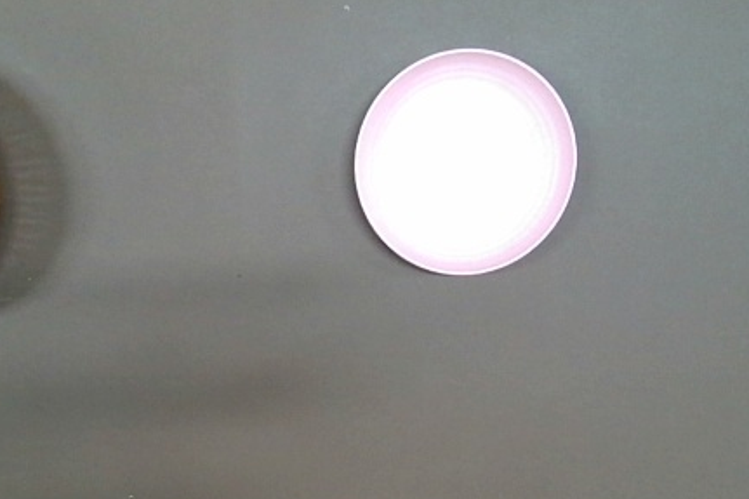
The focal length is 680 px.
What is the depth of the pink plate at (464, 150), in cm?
59.8
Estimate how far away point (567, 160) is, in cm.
59.9
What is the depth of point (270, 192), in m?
0.63
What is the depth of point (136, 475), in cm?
70.5
